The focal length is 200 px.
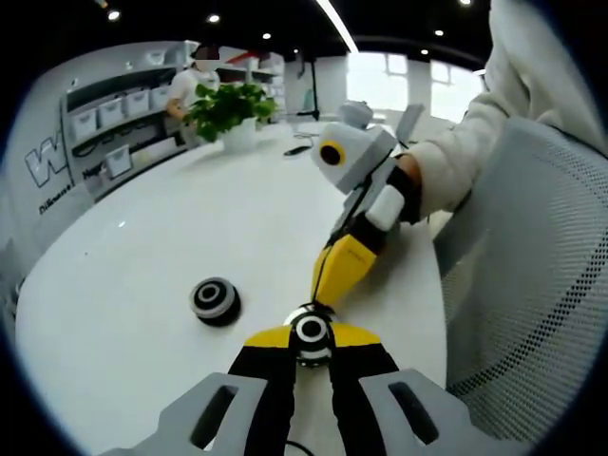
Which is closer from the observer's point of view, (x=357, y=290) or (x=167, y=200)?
(x=357, y=290)

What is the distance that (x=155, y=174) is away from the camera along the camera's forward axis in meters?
0.672

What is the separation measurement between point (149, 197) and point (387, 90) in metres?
5.477

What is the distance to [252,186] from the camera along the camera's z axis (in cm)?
38.5

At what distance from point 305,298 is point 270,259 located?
6.4cm

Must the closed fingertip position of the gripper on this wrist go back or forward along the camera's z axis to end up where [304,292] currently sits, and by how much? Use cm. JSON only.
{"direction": "forward", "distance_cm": 5.7}

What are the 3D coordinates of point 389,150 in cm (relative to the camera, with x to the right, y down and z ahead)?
(7.7, -7.9, 17.1)

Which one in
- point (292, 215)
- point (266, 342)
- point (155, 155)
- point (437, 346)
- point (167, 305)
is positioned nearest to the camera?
point (266, 342)

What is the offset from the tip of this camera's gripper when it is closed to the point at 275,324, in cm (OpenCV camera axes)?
(-3.0, 1.3, 3.1)

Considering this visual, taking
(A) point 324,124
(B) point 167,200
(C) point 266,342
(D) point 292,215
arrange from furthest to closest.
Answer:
(A) point 324,124 > (B) point 167,200 > (D) point 292,215 > (C) point 266,342

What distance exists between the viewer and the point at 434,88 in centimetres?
337.6

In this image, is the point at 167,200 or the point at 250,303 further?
the point at 167,200

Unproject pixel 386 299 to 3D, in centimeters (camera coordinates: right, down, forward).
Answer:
(6.6, 5.7, 15.9)

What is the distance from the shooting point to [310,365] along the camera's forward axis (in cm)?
10.6

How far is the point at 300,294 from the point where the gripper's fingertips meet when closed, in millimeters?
56

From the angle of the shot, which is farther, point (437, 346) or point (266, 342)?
point (437, 346)

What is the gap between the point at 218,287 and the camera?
0.155 m

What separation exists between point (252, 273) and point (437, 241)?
0.227 metres

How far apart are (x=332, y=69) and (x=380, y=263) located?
5702 millimetres

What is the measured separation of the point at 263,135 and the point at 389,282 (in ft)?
3.717

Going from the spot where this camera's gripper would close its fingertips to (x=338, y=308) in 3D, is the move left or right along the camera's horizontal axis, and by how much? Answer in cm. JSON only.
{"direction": "right", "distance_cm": 2.1}

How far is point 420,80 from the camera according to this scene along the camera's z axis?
340.8 centimetres

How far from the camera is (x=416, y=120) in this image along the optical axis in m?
0.721

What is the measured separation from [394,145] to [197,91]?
753 millimetres

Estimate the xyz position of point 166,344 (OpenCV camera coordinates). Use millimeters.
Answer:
(-122, 95, 122)

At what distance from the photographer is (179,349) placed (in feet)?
0.397

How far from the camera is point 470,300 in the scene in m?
0.140
